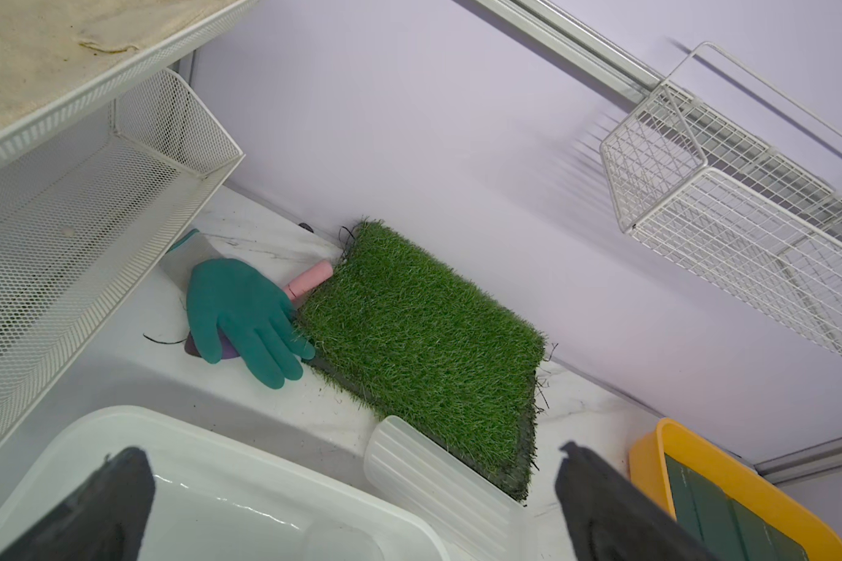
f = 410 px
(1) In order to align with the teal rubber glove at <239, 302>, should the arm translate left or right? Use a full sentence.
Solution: To center on the teal rubber glove at <239, 302>, the arm must translate left.
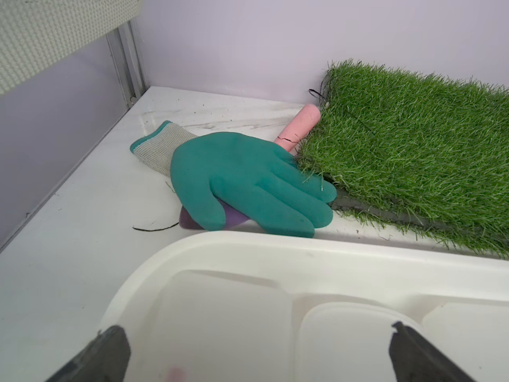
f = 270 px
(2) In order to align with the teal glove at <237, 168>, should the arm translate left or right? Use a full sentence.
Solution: To center on the teal glove at <237, 168>, the arm must translate left.
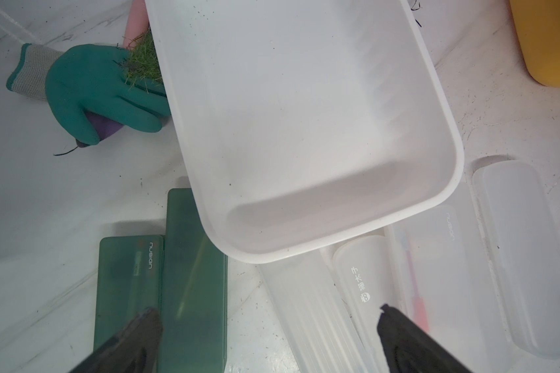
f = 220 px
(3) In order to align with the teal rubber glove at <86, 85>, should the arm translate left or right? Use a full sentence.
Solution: To center on the teal rubber glove at <86, 85>, the arm must translate left.
